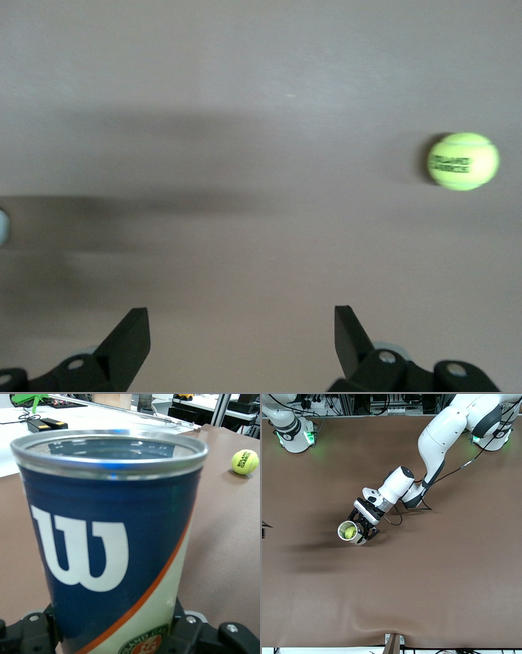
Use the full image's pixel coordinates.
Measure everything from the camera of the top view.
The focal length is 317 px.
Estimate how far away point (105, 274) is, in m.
0.441
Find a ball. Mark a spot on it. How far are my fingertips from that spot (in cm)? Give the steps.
Where the fingertips would meet: pixel (241, 312), depth ≈ 16.4 cm
Ball: pixel (463, 161), depth ≈ 34.9 cm
Forward = object depth - fingertip depth = 34.9 - 16.4 = 18.5 cm
Right of the fingertips ≈ 23.5 cm
Down from the fingertips ≈ -10.0 cm
Total distance = √(forward² + right² + down²) = √(18.5² + 23.5² + (-10.0)²) = 31.5 cm
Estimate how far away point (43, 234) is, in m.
0.422
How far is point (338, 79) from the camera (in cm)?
37.7
